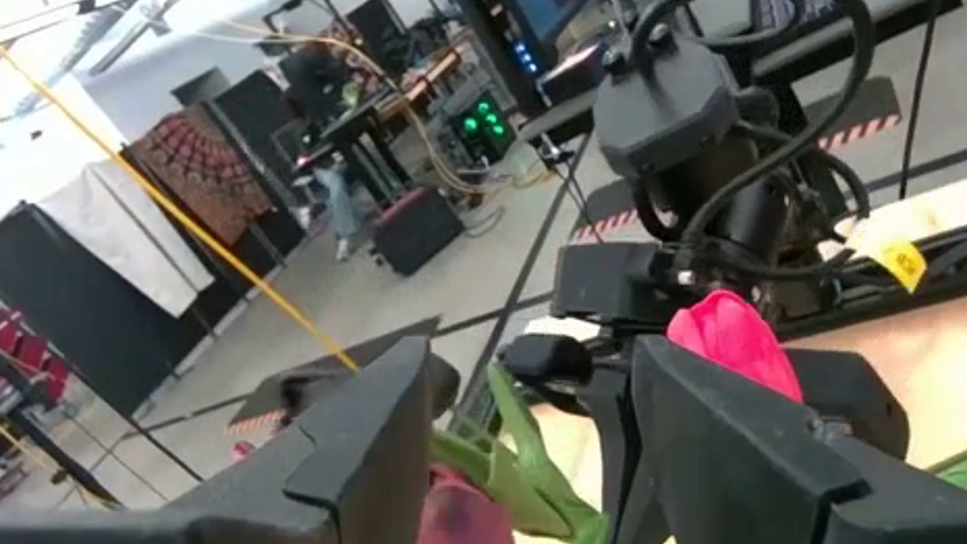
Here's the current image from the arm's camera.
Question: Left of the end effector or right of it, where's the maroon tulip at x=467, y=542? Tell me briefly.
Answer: Horizontally, the maroon tulip at x=467, y=542 is offset from the gripper to the left.

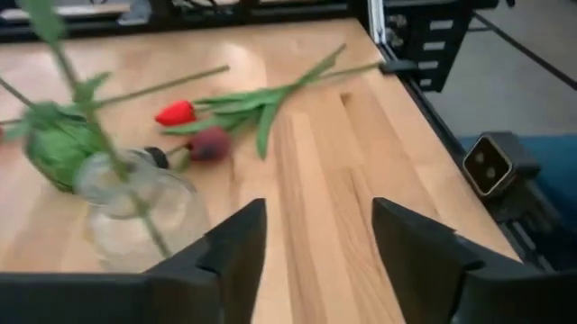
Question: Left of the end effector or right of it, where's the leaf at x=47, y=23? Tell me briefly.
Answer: Horizontally, the leaf at x=47, y=23 is offset from the gripper to the left.

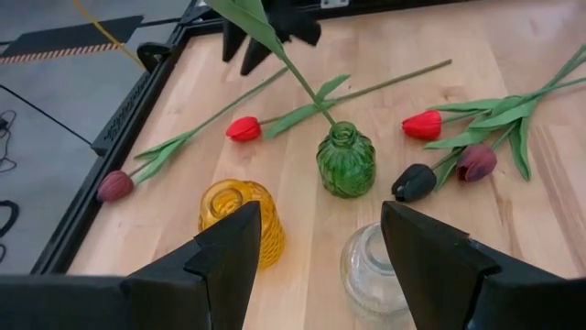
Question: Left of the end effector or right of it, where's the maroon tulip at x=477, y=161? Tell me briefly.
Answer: Horizontally, the maroon tulip at x=477, y=161 is offset from the gripper to the right.

